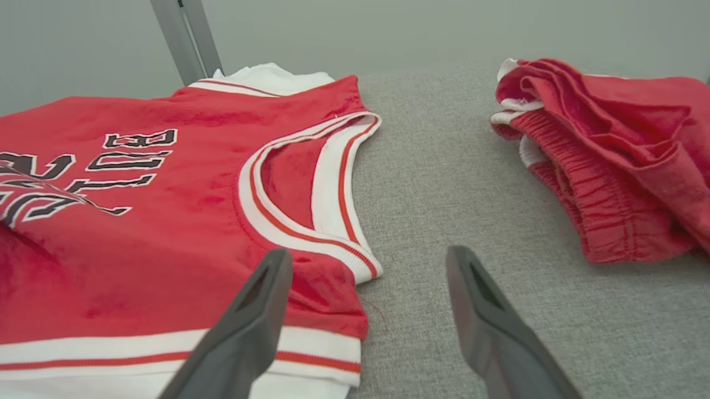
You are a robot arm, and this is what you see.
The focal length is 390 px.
1. Along the viewing direction, how far away is the shirt at pixel (125, 260)?
Approximately 7 in
2. Camera-wise, the point at (647, 88) or the point at (434, 389), which is closer?
The point at (434, 389)
3. What's the distance from my viewpoint to the point at (571, 175)?
Approximately 7 in
4. Is the point at (190, 324) nearer the camera than the point at (306, 178), or is it the reverse?
The point at (190, 324)
5. Judge whether the point at (565, 48) lies more than 10 in away from the camera. Reply YES or NO.
YES
6. How far into the scene is the point at (503, 225), counting from the camera?
Approximately 8 in
